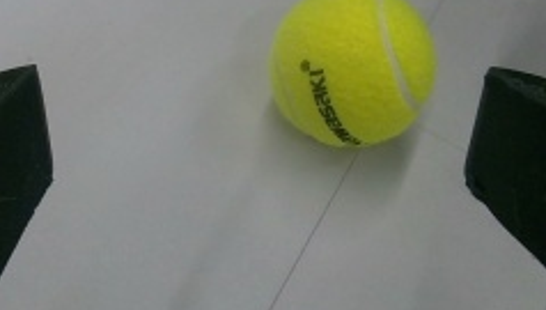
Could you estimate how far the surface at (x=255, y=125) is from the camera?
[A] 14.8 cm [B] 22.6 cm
[B]
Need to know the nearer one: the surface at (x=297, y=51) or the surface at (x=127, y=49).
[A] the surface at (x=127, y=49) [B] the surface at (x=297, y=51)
[B]
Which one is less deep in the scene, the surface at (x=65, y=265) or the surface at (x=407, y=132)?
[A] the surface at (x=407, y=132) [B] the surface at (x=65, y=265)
[B]
